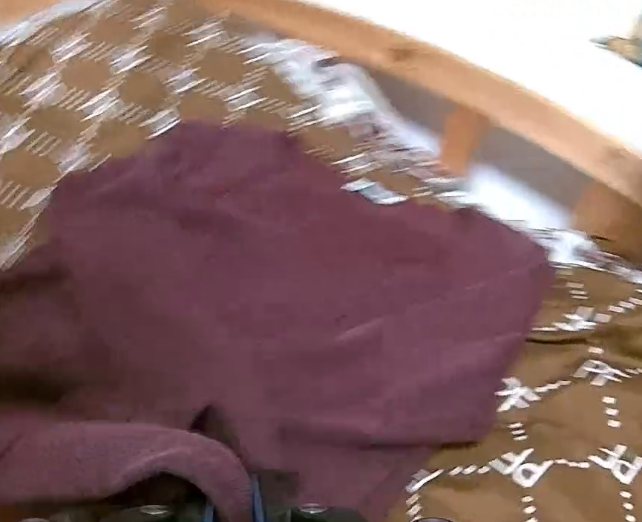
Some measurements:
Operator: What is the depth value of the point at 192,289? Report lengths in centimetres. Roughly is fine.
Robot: Looks like 42cm.
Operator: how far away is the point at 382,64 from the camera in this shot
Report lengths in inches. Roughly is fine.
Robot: About 27in.
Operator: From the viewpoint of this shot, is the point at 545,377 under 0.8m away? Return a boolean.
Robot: true
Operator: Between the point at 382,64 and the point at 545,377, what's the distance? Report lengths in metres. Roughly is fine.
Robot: About 0.46m apart.
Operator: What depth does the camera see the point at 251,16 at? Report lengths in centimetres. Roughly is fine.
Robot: 77cm.
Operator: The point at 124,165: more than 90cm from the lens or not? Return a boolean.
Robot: false
